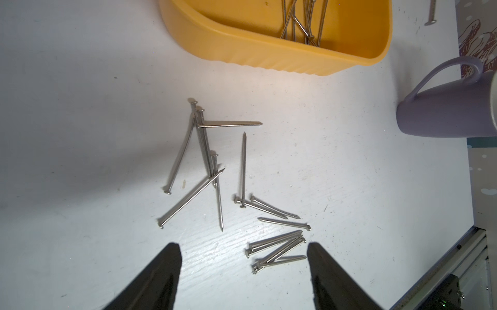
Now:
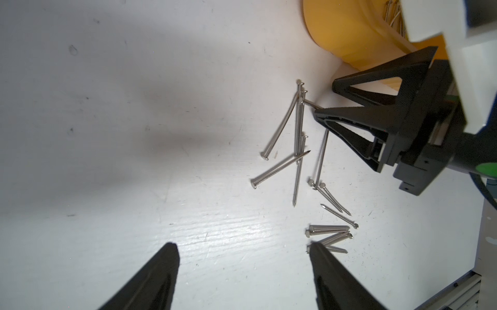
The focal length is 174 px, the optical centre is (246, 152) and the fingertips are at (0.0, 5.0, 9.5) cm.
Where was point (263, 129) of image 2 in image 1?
[159, 162]
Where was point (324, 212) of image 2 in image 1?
[265, 225]
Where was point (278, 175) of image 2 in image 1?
[192, 204]
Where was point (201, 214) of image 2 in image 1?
[100, 274]
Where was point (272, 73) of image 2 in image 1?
[155, 100]
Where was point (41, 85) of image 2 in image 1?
out of view
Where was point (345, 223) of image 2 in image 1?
[294, 228]
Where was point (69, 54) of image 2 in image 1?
out of view
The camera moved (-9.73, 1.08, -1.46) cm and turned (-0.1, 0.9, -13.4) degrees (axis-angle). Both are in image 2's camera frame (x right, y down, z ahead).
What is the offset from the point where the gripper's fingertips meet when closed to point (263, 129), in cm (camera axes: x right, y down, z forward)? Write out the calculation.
Same point in image 1: (159, 162)
Lens distortion: small
With the camera's turn undone = (159, 162) rotated by (0.1, -0.9, 13.4) degrees = (156, 141)
Parallax in x = 156 - 263 = -107 px
Pixels from centre = 156 - 246 = -90 px
Depth = (focal length × move right - pixels from centre × move ahead) / parallax = (174 × (-9.73) - (-90) × (-1.46)) / (-107) = (-1693.02 - 131.4) / (-107) = -1824.42 / (-107) = 17.1 cm
Right of the camera ≈ 1.7 cm
Down from the camera ≈ -2.1 cm
Offset = (right, down, depth) - fingertips = (1.7, -2.1, 17.1) - (0.0, 5.0, 9.5) = (1.7, -7.1, 7.6) cm
Would closing now pinch that exact spot? no
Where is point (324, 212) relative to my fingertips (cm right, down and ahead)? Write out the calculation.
Same point in image 1: (265, 225)
Lens distortion: small
With the camera's turn undone = (265, 225) rotated by (0.1, -0.9, 13.4) degrees = (245, 227)
Parallax in x = 245 - 324 = -79 px
Pixels from centre = 245 - 246 = -1 px
Depth = (focal length × move right - pixels from centre × move ahead) / parallax = (174 × (-9.73) - (-1) × (-1.46)) / (-79) = (-1693.02 - 1.46) / (-79) = -1694.48 / (-79) = 21.4 cm
Right of the camera ≈ 9.7 cm
Down from the camera ≈ 7.0 cm
Offset = (right, down, depth) - fingertips = (9.7, 7.0, 21.4) - (0.0, 5.0, 9.5) = (9.7, 2.0, 11.9) cm
Would closing now pinch that exact spot? no
